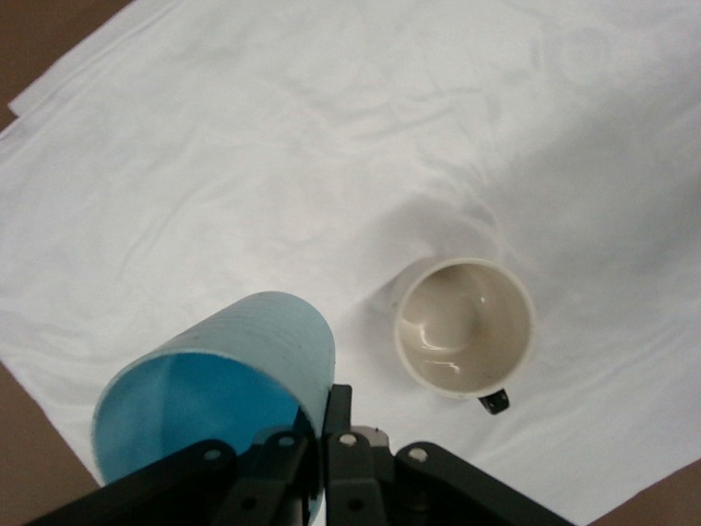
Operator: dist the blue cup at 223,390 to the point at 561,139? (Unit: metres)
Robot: 0.316
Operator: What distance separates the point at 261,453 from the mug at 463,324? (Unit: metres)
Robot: 0.273
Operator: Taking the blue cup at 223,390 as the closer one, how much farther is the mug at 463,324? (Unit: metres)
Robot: 0.160
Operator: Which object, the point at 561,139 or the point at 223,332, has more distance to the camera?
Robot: point at 561,139
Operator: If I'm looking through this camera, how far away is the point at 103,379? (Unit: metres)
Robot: 0.362
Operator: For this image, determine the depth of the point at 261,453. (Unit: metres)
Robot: 0.113
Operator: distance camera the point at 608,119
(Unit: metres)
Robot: 0.342
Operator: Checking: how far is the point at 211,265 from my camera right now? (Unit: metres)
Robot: 0.351
